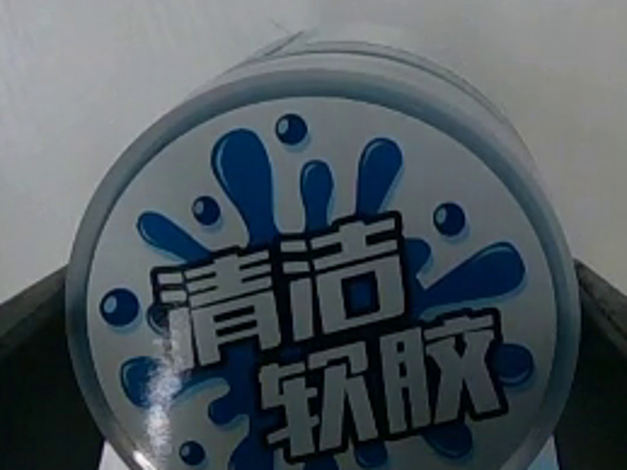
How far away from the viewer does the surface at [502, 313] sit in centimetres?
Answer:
Around 11.5cm.
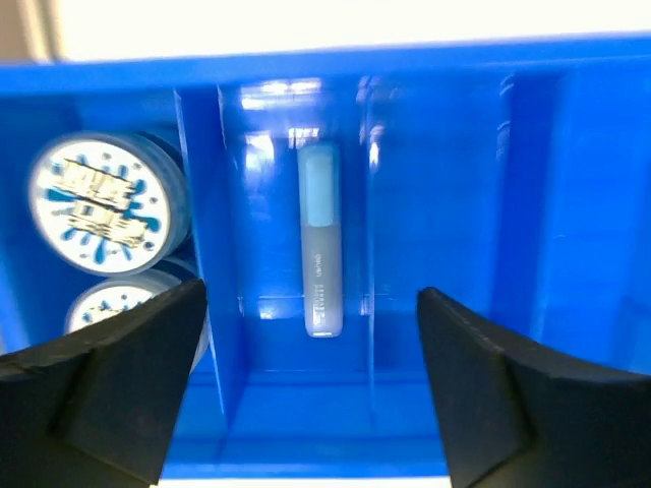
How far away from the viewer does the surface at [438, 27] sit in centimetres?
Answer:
Around 21.4cm.
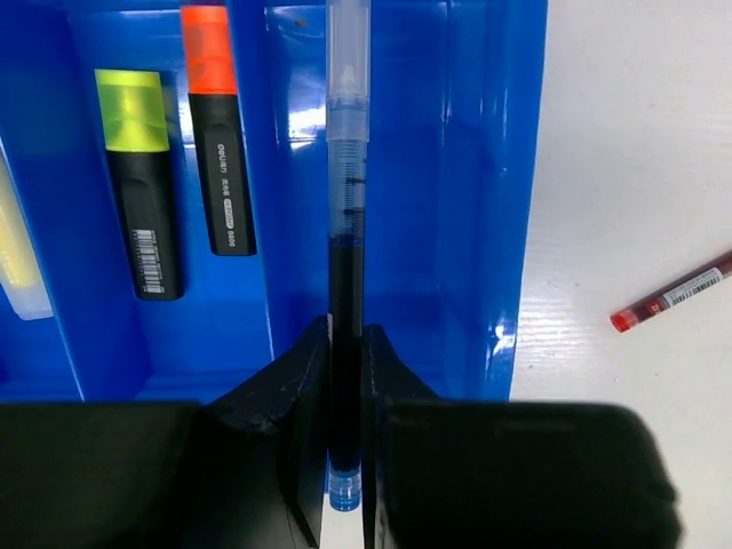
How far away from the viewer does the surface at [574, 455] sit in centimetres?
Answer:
Around 3.2cm.
